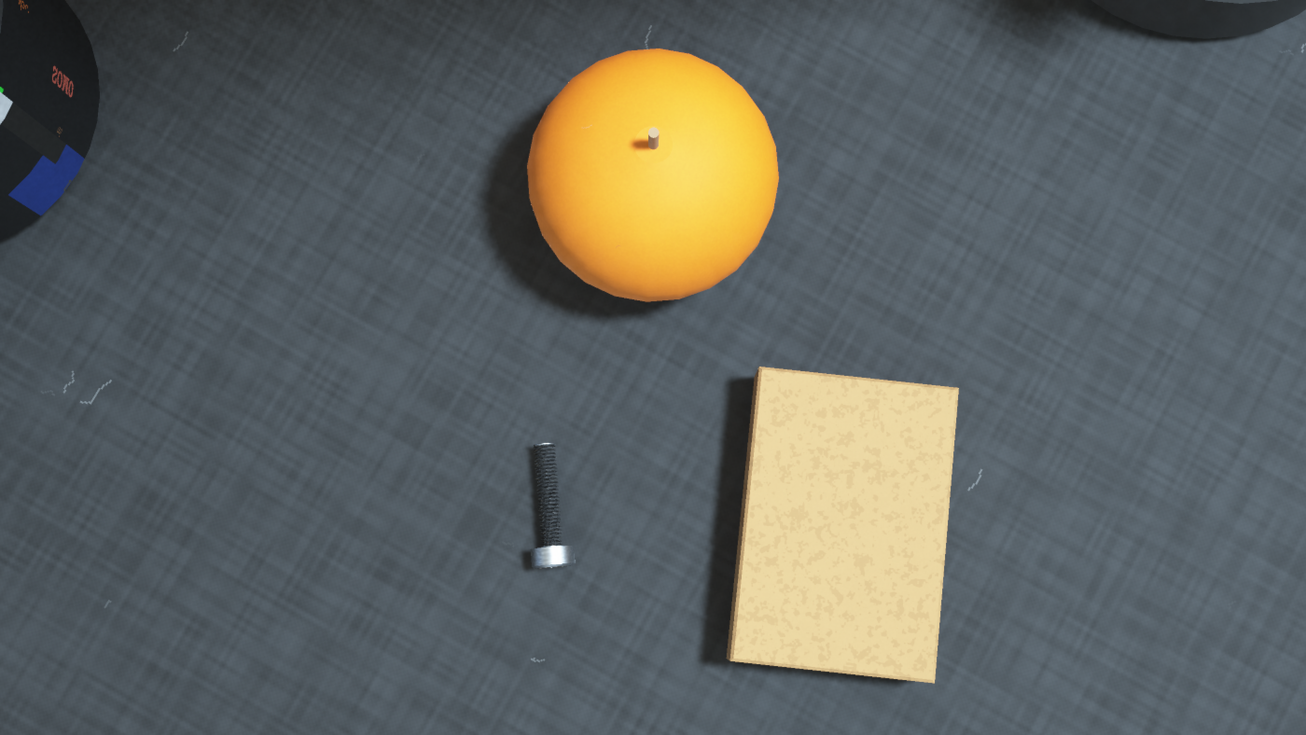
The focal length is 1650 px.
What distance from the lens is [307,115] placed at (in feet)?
1.492

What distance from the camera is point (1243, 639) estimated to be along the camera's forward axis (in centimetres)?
43.6

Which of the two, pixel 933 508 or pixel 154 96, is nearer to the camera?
pixel 933 508

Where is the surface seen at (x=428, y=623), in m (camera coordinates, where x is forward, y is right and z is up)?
(0.435, -0.059, -0.068)

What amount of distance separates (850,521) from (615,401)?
2.83 inches

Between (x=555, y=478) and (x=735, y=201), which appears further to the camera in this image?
(x=555, y=478)

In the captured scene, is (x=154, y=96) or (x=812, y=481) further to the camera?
(x=154, y=96)

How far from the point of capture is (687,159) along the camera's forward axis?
1.291ft

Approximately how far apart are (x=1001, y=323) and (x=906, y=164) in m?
0.051

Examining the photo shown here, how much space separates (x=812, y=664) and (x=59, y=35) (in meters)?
0.249

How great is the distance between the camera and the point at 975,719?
0.432 metres

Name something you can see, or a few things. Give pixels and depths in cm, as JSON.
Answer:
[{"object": "box", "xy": [843, 525], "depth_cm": 41.9}]

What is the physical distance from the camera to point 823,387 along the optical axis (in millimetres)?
424

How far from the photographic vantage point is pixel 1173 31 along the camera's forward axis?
45.2 cm

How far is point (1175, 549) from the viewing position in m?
0.439

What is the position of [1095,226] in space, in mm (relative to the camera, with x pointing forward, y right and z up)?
(451, 121, 39)

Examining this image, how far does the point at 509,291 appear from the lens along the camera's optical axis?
44.8 cm

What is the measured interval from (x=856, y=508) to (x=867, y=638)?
0.033 metres
